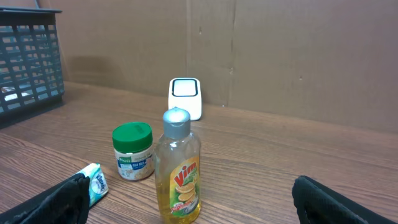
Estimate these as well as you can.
<question>Check whether the end effector's approach axis comes within 4 cm of the yellow bottle located at 178,168.</question>
<answer>no</answer>
<question>the green-lidded jar located at 132,151 less than 16 cm from the end effector fingertips</question>
<answer>no</answer>
<question>How far past the fingertips, in the pointing direction, is the yellow bottle located at 178,168?</question>
<answer>about 11.1 cm</answer>
